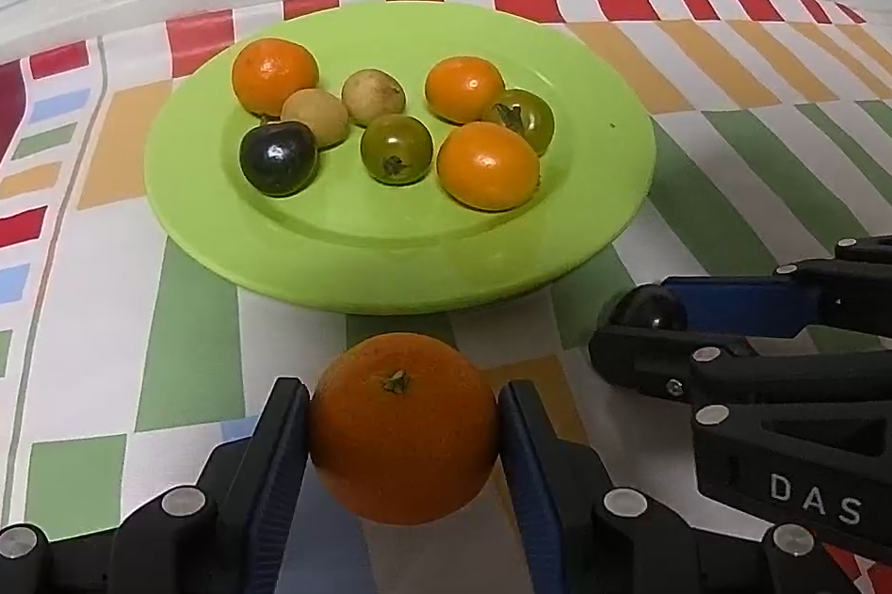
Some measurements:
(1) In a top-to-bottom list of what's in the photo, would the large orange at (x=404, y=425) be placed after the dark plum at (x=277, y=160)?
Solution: yes
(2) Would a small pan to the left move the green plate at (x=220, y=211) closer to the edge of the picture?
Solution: no
